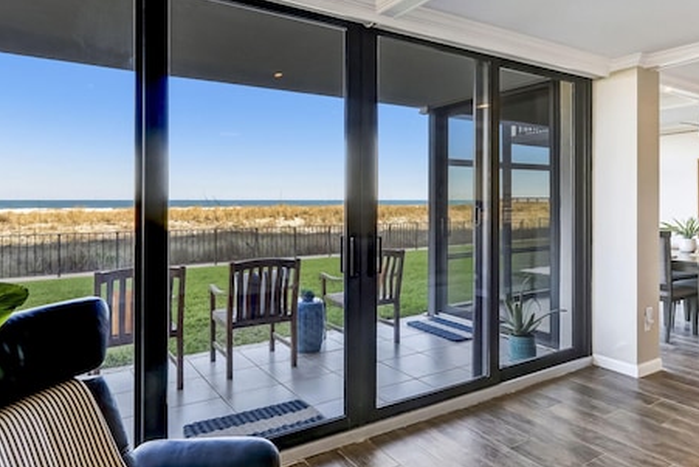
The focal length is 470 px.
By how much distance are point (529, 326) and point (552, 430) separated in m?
1.00

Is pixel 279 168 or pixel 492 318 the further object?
pixel 492 318

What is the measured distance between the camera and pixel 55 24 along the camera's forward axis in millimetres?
2117

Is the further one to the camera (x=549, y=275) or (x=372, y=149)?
(x=549, y=275)

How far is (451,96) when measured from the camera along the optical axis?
11.8 ft

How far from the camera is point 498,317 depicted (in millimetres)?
3677

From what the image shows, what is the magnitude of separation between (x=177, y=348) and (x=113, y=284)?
54 centimetres

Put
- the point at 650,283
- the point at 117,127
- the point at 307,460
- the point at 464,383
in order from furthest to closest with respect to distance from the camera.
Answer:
1. the point at 650,283
2. the point at 464,383
3. the point at 307,460
4. the point at 117,127

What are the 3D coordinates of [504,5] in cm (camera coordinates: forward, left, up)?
(286, -94, 140)

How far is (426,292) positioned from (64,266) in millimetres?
2498

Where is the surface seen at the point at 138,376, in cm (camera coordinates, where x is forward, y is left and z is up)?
(223, 101, -68)

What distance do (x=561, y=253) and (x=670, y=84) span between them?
1.96 metres

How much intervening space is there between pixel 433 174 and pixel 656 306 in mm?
2323

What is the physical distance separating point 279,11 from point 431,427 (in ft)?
8.82

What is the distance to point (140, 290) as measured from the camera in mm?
2205

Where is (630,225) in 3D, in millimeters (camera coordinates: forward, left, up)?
(3994, -2271, 74)

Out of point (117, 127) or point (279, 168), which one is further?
point (279, 168)

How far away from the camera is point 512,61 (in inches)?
142

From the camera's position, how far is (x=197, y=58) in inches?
101

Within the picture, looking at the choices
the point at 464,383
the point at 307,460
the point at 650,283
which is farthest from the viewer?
the point at 650,283

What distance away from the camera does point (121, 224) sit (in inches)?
86.5

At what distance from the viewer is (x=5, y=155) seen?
200 cm

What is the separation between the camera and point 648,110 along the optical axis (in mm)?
4015
